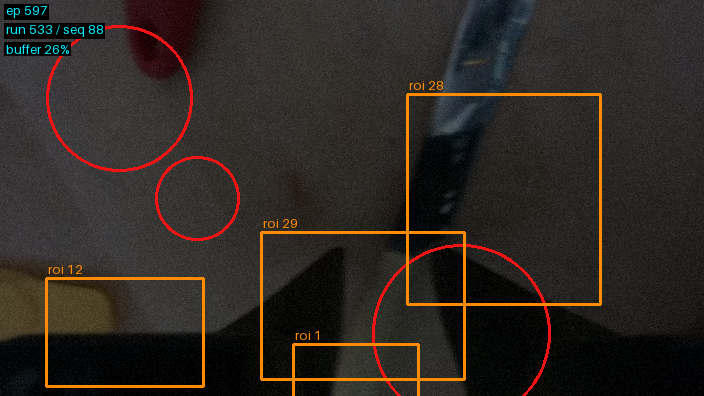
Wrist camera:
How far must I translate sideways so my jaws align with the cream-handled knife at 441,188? 0.014m right
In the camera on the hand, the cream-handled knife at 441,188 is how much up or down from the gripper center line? 0.023m up
